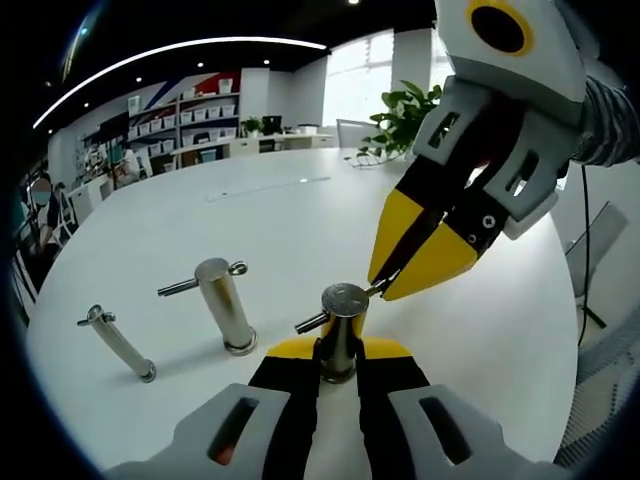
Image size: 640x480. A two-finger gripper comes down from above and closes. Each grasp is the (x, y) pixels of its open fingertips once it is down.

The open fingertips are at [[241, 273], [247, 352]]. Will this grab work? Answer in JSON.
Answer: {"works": true}

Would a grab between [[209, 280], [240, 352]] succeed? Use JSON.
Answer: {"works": true}

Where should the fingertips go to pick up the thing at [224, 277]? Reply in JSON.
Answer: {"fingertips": [[158, 320], [282, 300]]}

